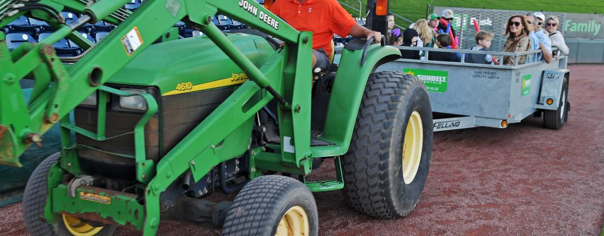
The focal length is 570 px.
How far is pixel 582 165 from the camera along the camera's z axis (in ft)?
19.8

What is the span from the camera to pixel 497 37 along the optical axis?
46.6 ft

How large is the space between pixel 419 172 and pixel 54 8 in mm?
2891

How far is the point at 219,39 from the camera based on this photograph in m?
2.76

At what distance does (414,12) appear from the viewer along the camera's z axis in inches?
892

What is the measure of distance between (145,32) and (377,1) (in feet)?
11.7

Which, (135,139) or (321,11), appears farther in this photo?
(321,11)

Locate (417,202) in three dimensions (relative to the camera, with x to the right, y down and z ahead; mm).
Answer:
(920, 675, 4566)

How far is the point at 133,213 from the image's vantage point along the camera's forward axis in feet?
9.02

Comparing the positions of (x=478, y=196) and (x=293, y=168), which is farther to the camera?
(x=478, y=196)

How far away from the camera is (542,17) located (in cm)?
859

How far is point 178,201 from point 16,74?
1.21 metres

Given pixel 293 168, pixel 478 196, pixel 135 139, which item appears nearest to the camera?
pixel 135 139

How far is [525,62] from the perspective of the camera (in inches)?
266

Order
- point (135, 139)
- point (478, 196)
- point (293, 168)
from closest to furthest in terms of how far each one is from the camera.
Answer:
point (135, 139), point (293, 168), point (478, 196)

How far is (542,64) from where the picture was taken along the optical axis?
7.37m

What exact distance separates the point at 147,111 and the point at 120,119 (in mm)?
238

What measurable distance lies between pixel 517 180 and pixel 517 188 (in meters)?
0.26

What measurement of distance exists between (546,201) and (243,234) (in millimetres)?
3058

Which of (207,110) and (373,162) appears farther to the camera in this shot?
(373,162)

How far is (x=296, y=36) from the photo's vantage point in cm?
324

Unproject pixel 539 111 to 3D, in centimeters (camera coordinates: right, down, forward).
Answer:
(328, -9, 791)

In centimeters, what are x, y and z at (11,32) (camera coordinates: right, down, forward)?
(-427, -126, 841)
